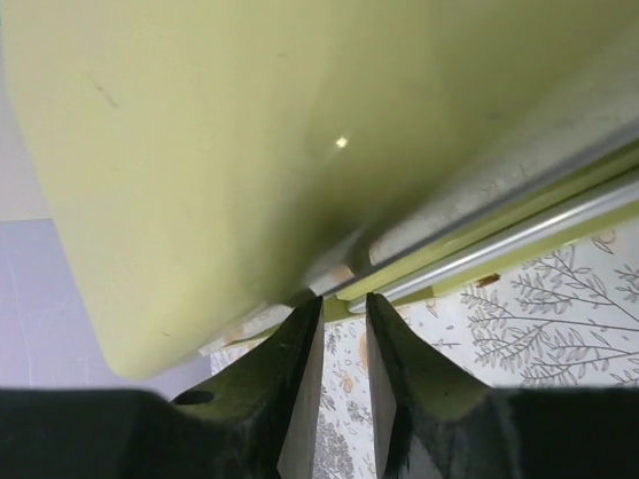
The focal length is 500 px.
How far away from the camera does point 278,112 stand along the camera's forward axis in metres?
0.095

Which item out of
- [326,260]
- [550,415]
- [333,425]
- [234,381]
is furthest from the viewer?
[333,425]

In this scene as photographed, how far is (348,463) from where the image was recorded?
1.326 ft

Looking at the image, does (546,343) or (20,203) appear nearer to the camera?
(546,343)

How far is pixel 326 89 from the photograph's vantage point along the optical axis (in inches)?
3.40

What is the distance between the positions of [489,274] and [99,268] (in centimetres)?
18.1

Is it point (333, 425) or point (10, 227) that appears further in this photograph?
point (10, 227)

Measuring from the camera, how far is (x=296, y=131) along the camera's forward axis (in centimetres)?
9.4

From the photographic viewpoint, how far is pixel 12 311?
642 mm

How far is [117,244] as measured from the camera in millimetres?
164

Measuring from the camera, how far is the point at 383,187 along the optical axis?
0.091m

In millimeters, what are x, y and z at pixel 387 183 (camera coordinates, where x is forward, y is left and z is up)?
(91, -12, 10)

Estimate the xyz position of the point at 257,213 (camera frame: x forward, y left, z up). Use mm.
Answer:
(109, 13, 6)

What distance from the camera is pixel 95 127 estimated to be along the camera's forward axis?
15.5 cm

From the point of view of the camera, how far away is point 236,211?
113 millimetres

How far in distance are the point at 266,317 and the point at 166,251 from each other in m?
0.035

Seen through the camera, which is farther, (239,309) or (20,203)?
(20,203)

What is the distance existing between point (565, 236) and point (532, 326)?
5.2 centimetres

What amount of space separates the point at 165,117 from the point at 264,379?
7.3 centimetres

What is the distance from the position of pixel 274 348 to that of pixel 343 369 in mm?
305

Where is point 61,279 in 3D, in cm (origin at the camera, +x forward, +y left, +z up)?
(66.6, 33.8, -5.2)

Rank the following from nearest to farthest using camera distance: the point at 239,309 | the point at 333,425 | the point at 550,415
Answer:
1. the point at 550,415
2. the point at 239,309
3. the point at 333,425
